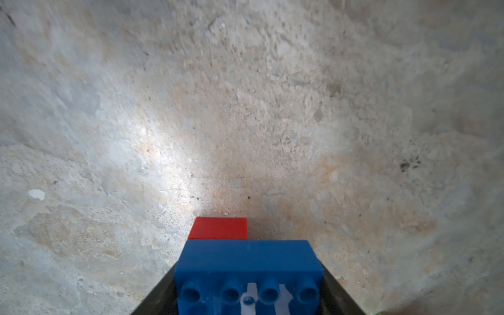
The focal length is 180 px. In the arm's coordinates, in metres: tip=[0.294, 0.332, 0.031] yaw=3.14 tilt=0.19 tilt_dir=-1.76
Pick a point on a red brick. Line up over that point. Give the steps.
Red brick: pixel (219, 228)
Where the gripper would land: (246, 267)
Gap right in the image ≈ -0.015 m
Gap up in the image ≈ 0.014 m
Image right, in the arm's axes = (cos(yaw), sin(yaw)) = (cos(3.14), sin(3.14)) = (-1.000, 0.002)
Image up, in the arm's axes = (-sin(yaw), cos(yaw)) = (-0.002, -1.000)
Move = gap right · image right + gap up · image up = -0.015 · (-1.000, 0.002) + 0.014 · (-0.002, -1.000) = (0.015, -0.014) m
Target = tip + move = (0.294, 0.332) + (0.015, -0.014) = (0.309, 0.318) m
Distance to move = √(0.015² + (-0.014)²) = 0.021 m
Lined up already (within 0.02 m)? 0.021 ≥ 0.02, so no
